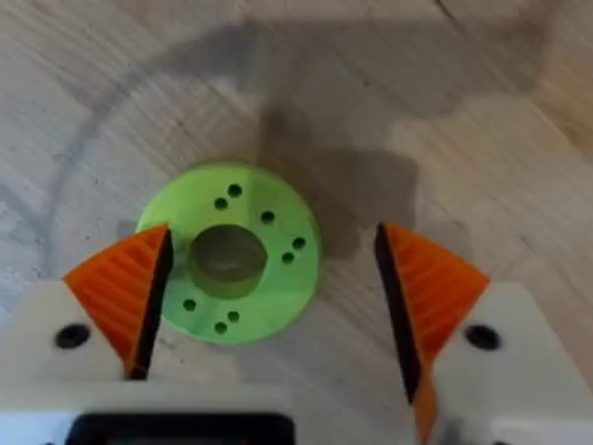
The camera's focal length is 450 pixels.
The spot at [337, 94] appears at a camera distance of 208 millimetres.
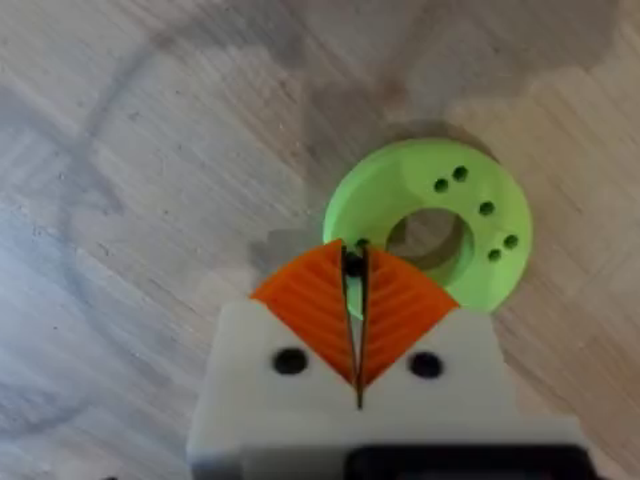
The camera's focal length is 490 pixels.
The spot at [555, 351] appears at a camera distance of 248 millimetres.
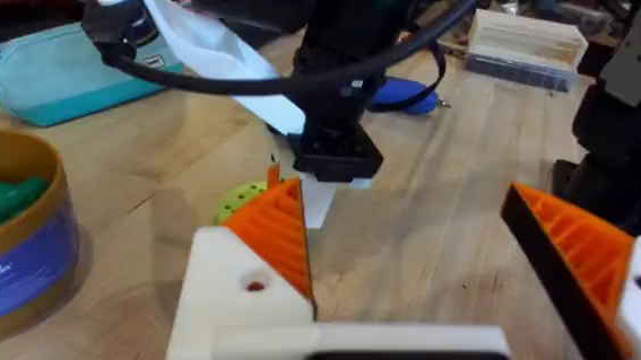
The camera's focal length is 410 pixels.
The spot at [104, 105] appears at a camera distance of 540 millimetres.
